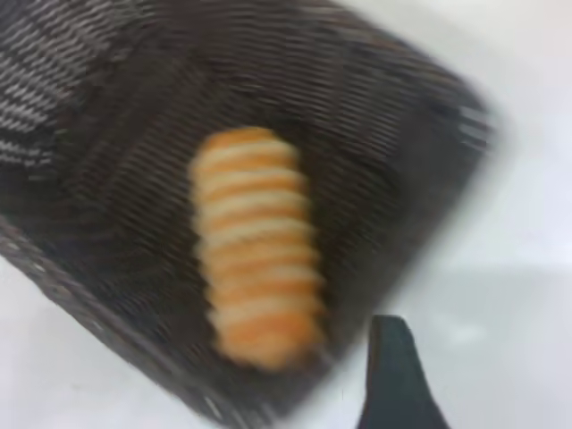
Camera-wise, the point at (388, 26) or the bread at (255, 296), which is closer?
bread at (255, 296)
Give the depth of the basket at (108, 107) relative to the camera. (Unit: m) Number only.
0.398
camera to the point at (481, 330) longer than camera to the point at (130, 130)? (Y/N)
N
